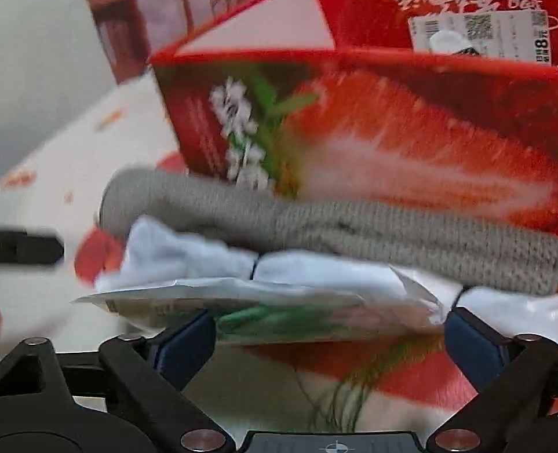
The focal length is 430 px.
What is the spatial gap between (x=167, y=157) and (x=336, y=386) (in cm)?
28.3

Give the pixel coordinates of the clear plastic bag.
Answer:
(265, 306)

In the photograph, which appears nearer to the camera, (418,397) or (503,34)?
(418,397)

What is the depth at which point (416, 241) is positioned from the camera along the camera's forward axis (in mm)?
203

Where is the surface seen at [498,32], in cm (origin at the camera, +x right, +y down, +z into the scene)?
(18.5, -16.8, 31.2)

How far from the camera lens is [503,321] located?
0.168 m

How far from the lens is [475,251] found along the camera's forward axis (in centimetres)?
18.9

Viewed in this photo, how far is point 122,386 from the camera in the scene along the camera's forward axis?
7.5 centimetres

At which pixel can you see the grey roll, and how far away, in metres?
[353, 230], 0.220 metres

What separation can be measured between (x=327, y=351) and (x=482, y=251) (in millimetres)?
93

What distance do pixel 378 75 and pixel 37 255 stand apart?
0.169 m

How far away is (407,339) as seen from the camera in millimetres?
208

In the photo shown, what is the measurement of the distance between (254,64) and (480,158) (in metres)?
0.119

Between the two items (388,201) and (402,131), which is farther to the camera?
(388,201)

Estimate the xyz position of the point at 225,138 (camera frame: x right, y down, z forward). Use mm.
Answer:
(-32, -52, 255)

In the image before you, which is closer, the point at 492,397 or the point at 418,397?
the point at 492,397

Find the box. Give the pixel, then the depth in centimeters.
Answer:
(410, 143), 19.2 centimeters

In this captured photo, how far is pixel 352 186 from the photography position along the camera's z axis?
0.754ft

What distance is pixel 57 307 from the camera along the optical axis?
287 mm

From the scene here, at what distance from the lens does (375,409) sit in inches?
7.35
